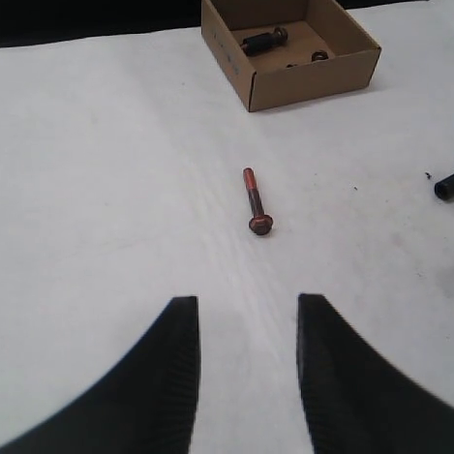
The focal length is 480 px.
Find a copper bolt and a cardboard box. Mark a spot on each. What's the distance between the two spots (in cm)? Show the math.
Copper bolt: pixel (256, 199), depth ≈ 40.7 cm
Cardboard box: pixel (314, 84), depth ≈ 49.8 cm
Difference in the image plane ≈ 13.6 cm
Depth difference = 49.8 − 40.7 = 9.1 cm
Distance = √(difference in the image plane² + depth difference²) = √(13.6² + 9.1²) = 16.4 cm
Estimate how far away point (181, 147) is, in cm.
45.2
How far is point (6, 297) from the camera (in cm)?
33.8
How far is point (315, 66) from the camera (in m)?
0.478
